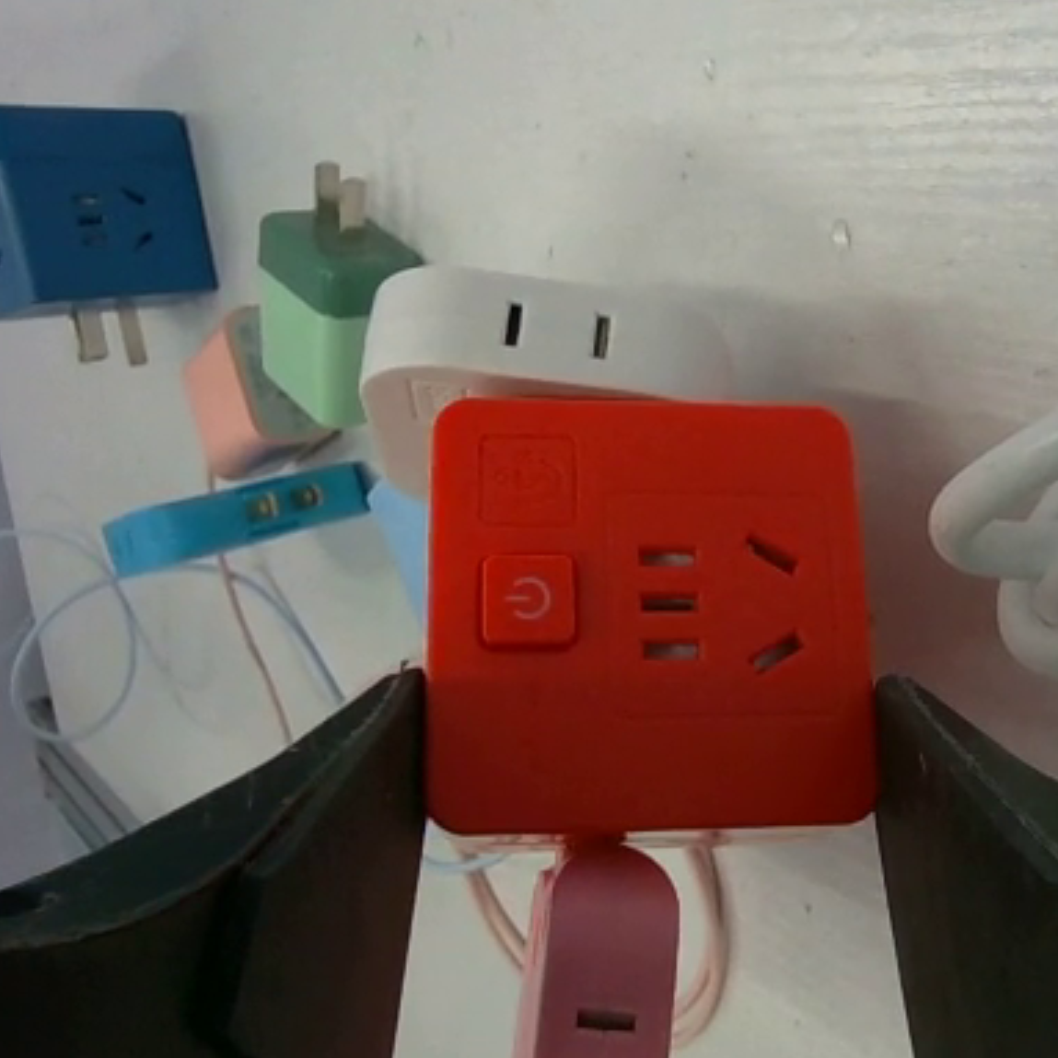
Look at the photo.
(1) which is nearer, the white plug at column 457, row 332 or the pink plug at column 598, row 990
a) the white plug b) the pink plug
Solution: b)
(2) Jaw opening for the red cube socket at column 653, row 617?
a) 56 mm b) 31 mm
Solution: a)
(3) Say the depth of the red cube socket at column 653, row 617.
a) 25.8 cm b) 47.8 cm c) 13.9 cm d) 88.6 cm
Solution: c)
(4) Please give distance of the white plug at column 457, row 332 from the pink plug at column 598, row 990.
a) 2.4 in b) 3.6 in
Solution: b)
